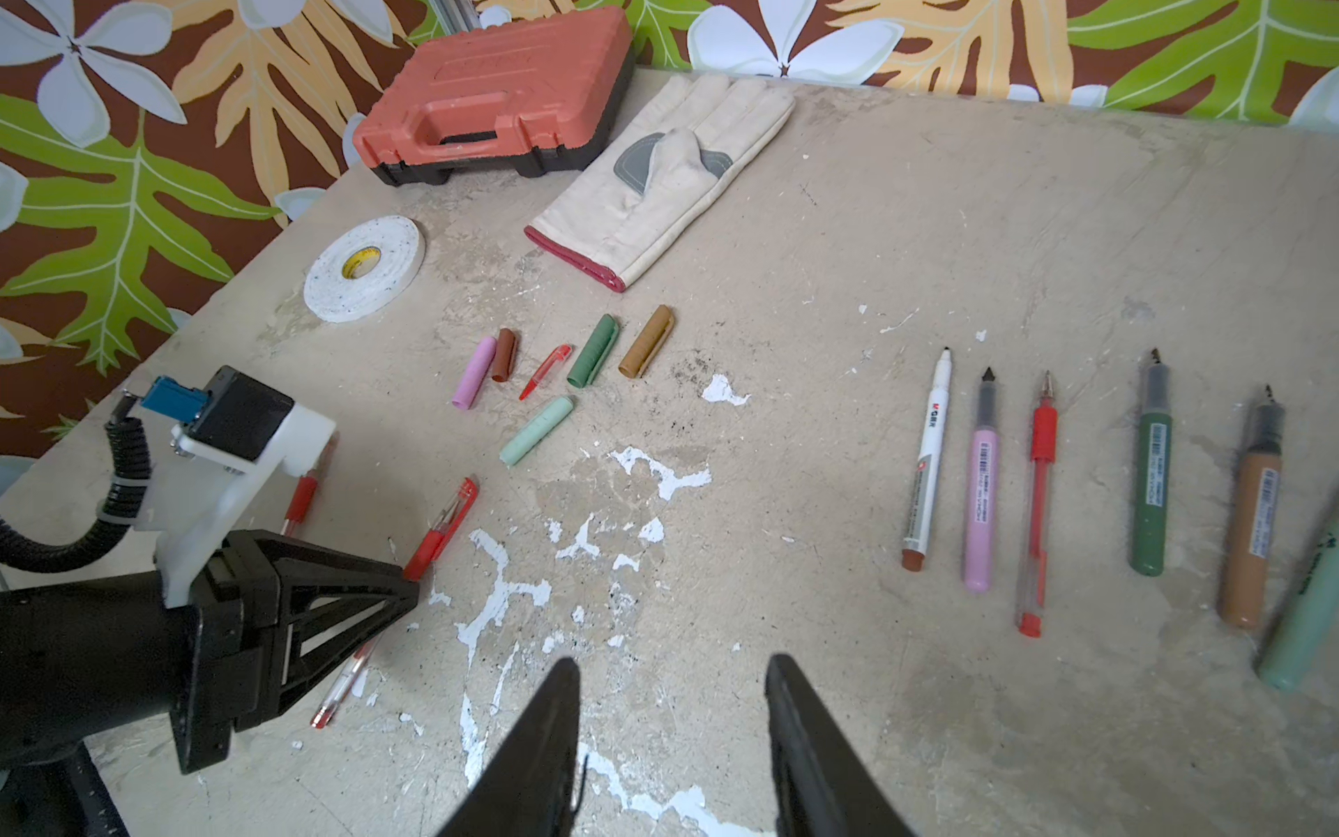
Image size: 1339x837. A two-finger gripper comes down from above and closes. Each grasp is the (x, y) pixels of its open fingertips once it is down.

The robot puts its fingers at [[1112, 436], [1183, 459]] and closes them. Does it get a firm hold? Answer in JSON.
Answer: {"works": true}

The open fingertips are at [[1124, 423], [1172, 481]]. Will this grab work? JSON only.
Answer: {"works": false, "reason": "slips"}

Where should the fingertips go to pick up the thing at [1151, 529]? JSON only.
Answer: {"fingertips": [[1107, 441], [1188, 462]]}

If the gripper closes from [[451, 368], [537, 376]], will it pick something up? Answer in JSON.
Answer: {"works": true}

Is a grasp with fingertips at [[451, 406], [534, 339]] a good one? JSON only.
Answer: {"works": false, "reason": "slips"}

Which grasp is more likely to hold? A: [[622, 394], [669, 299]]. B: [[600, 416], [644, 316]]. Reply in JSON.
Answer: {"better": "A", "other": "slips"}

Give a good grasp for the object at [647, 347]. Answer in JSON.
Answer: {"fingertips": [[630, 336], [672, 356]]}

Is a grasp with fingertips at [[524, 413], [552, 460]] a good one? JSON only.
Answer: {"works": true}

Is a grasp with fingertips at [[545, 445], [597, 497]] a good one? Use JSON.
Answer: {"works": false, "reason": "misses"}

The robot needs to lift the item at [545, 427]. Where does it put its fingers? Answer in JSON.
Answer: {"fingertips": [[525, 407], [557, 460]]}

